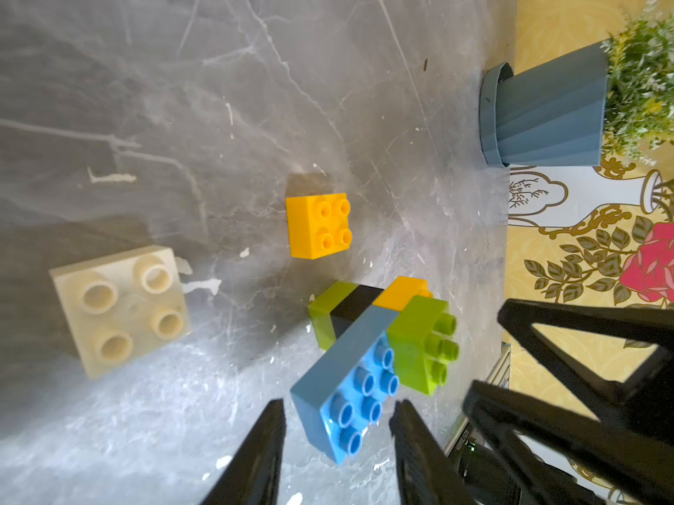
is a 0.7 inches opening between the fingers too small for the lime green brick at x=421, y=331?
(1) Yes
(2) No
(1) Yes
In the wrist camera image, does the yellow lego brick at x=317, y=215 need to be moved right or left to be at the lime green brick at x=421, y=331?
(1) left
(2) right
(2) right
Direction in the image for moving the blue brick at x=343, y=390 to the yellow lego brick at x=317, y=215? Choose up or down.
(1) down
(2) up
(2) up
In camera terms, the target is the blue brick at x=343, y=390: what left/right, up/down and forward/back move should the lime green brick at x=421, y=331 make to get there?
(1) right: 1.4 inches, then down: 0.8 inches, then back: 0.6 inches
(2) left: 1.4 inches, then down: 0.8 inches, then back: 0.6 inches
(2) left: 1.4 inches, then down: 0.8 inches, then back: 0.6 inches
